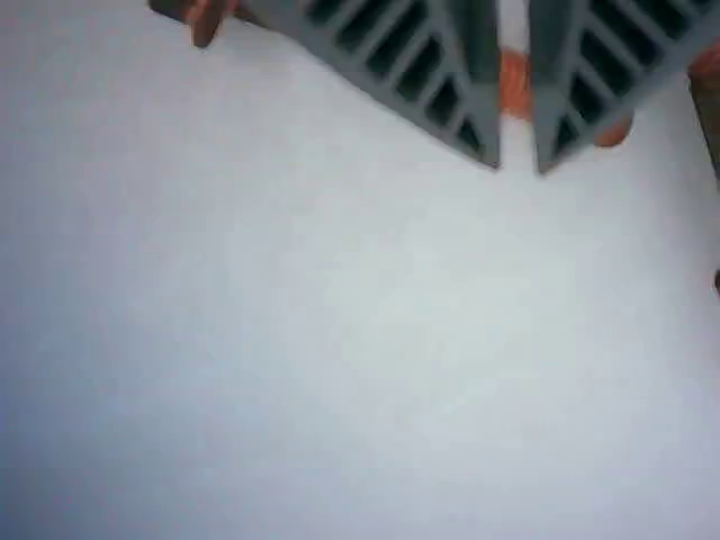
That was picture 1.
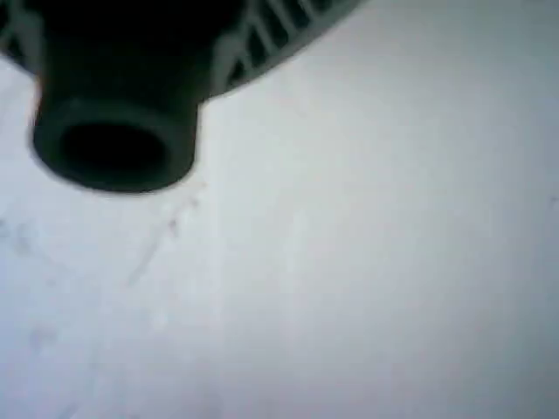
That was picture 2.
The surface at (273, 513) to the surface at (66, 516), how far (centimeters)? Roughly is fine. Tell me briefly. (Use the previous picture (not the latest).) Roughly 8 cm in a straight line.
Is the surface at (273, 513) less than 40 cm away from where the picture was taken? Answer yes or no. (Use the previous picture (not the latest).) yes
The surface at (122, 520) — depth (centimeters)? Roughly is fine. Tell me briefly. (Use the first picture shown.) Roughly 18 cm from the viewpoint.
